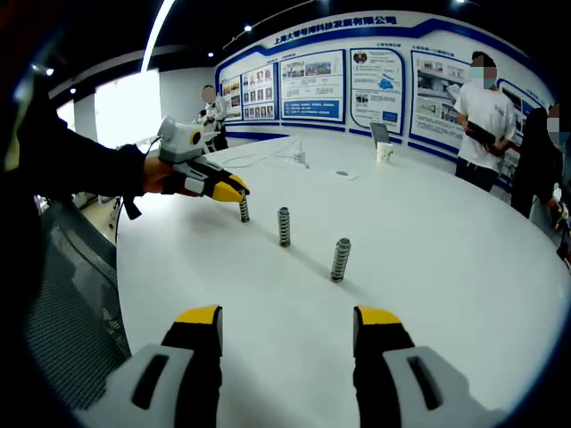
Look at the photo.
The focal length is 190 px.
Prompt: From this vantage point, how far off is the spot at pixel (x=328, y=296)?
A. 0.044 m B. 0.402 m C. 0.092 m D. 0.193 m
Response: D

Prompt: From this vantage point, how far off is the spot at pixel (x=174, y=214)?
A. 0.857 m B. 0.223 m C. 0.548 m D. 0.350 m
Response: D

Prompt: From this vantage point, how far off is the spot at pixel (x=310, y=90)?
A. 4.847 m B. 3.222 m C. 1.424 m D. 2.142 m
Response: D

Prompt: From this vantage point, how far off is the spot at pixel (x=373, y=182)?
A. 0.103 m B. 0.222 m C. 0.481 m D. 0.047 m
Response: C

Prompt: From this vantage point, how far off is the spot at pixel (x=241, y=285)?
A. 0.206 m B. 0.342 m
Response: A

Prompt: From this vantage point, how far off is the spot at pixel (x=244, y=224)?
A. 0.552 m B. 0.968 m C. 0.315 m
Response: C

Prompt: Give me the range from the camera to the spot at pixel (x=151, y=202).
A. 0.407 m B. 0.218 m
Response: A

